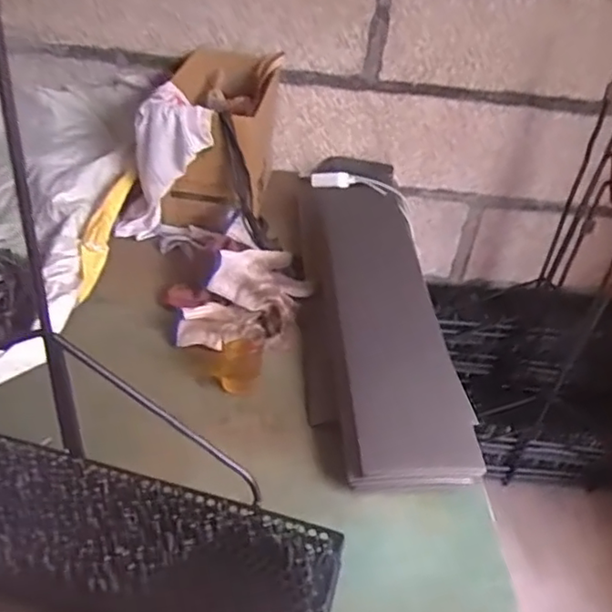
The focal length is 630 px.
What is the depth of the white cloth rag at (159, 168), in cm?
111.1
